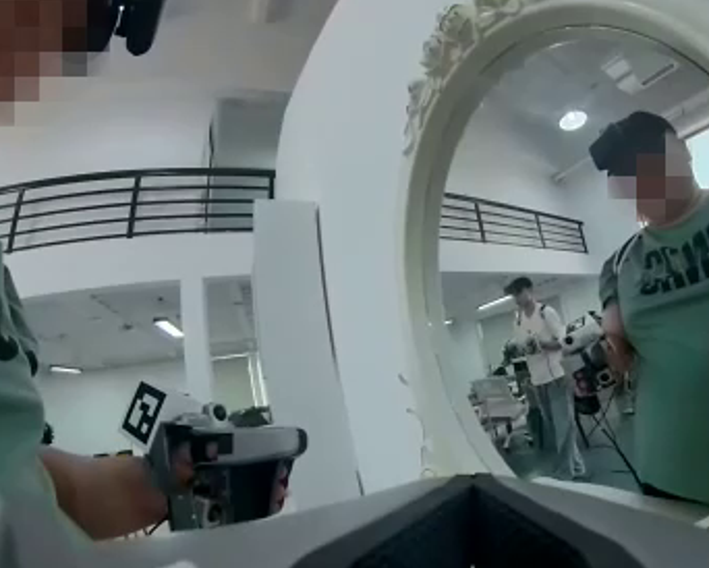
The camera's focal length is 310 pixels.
Which is at less depth: point 380,332 or point 374,484? Answer in a sentence.
=> It looks like point 380,332 is nearer.
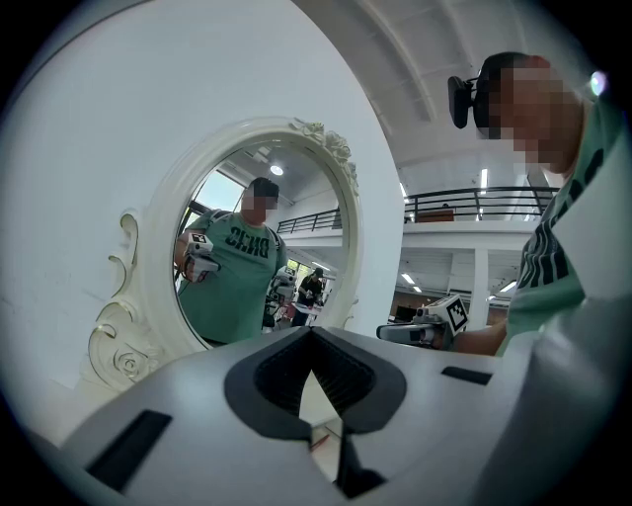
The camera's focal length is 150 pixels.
Which is at less depth: point 340,210 or point 437,335? Answer in a sentence.
=> It looks like point 437,335 is nearer.
